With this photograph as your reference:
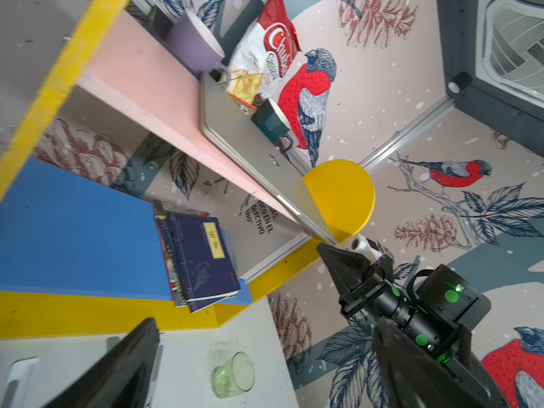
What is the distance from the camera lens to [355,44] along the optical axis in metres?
0.616

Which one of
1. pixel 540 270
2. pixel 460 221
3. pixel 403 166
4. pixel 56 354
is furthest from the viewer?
pixel 403 166

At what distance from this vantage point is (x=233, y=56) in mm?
440

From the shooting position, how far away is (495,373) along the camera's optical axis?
0.559 m

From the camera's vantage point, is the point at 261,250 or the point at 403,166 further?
the point at 403,166

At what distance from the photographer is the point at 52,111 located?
0.496 feet

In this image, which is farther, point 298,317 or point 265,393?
point 298,317

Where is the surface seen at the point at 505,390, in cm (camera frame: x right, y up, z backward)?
(53.5, -39.9, -54.1)

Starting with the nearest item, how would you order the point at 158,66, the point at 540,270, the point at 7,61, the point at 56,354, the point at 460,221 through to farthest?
the point at 158,66 → the point at 56,354 → the point at 7,61 → the point at 540,270 → the point at 460,221

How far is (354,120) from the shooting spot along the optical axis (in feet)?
2.598

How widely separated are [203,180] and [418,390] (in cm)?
77.5

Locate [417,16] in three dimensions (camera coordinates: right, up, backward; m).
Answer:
(0.391, 0.473, -0.610)

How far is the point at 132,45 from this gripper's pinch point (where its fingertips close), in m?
0.280

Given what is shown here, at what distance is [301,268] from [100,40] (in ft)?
1.648

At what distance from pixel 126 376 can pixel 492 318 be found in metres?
0.824

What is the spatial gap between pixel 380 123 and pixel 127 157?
0.834 m

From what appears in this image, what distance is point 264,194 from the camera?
29.9 centimetres

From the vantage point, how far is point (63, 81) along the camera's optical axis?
142 millimetres

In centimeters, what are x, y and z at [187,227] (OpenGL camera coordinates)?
(-19.0, -5.0, -51.3)

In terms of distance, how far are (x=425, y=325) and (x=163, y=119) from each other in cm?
38.8

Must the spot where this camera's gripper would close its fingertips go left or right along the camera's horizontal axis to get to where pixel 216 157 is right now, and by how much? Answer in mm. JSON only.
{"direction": "left", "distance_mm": 57}

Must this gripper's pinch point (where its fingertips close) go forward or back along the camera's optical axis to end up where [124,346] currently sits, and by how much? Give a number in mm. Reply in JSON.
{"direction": "back", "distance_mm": 20}

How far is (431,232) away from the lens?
0.732m

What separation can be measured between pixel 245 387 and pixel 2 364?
1.357ft

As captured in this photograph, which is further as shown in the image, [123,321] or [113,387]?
[123,321]

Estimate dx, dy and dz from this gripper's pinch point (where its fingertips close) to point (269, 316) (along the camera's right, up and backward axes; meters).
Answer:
(-0.009, -0.338, -0.753)

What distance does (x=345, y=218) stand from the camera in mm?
501
